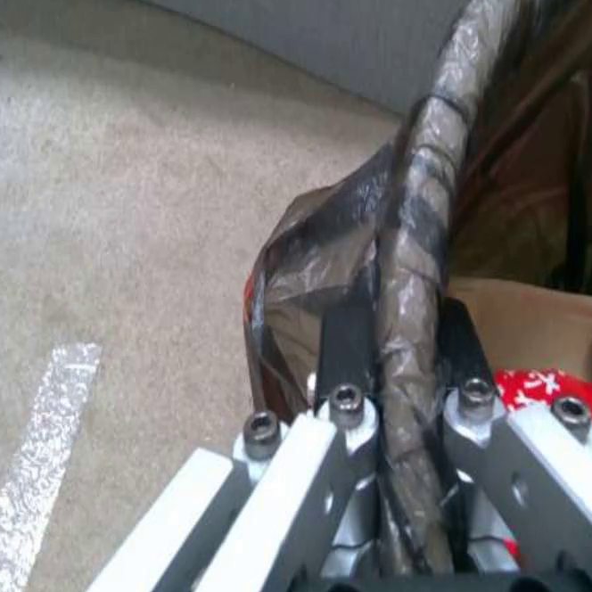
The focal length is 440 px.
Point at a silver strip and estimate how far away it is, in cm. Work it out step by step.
Pixel: (3, 563)
Opposite edges: (12, 462), (61, 481)
Span in pixels = sqrt((61 - 12)^2 + (481 - 462)^2) = 53 px
Actual span ≈ 4.7 cm
Distance = focal length * actual span / span in pixels = 440 * 4.7 / 53 = 39.0 cm
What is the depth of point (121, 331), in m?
0.461
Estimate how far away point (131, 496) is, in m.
0.401
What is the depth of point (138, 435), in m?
0.423
